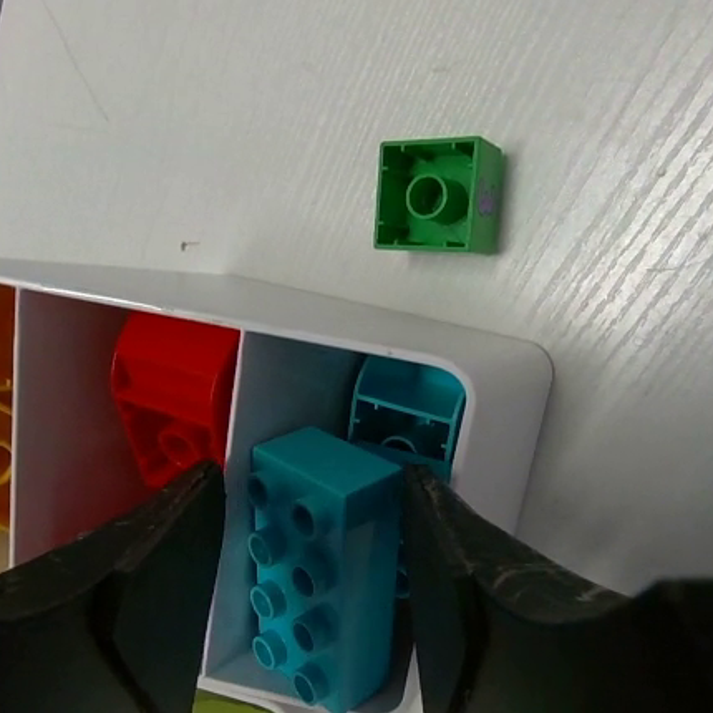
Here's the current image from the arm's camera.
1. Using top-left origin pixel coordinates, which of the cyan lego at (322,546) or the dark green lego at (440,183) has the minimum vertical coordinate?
the dark green lego
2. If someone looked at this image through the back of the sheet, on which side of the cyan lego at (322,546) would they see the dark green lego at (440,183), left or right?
left
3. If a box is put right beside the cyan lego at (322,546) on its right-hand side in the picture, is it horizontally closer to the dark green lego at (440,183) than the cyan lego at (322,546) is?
yes
